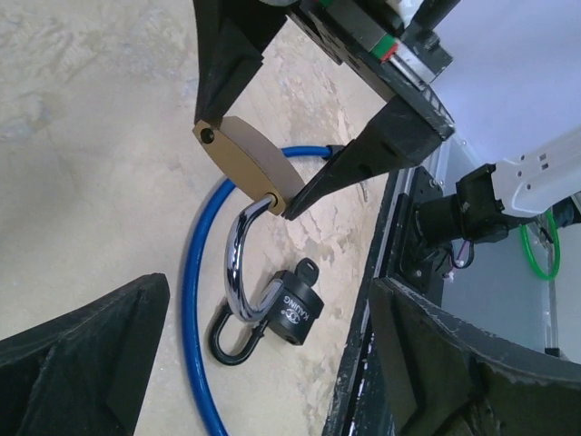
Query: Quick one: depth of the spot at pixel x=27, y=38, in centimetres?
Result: 28
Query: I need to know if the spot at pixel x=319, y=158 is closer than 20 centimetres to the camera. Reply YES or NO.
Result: NO
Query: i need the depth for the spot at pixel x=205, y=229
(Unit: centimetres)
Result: 34
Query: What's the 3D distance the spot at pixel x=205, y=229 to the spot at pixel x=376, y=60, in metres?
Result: 0.24
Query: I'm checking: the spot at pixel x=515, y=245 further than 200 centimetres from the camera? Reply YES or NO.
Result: NO
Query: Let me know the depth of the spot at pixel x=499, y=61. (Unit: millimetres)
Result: 652
